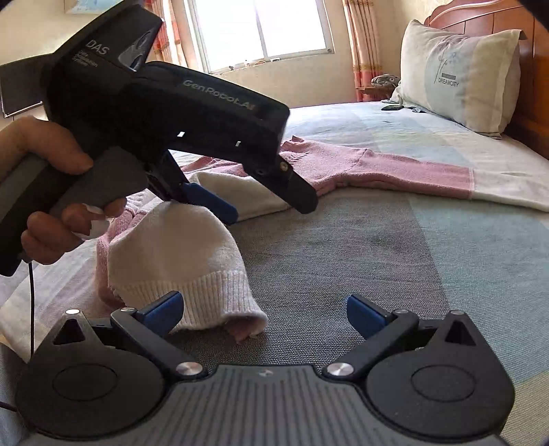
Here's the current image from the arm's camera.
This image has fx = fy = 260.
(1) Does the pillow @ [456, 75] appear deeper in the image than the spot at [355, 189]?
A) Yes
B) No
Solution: A
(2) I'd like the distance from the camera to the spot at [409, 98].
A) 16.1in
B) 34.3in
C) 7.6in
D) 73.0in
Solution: B
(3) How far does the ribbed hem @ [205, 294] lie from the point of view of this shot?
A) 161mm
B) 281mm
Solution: A
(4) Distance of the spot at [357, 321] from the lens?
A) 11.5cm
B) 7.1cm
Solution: A
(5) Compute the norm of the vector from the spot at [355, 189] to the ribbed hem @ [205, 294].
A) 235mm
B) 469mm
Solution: A
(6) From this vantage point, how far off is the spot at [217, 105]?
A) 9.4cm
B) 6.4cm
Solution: A
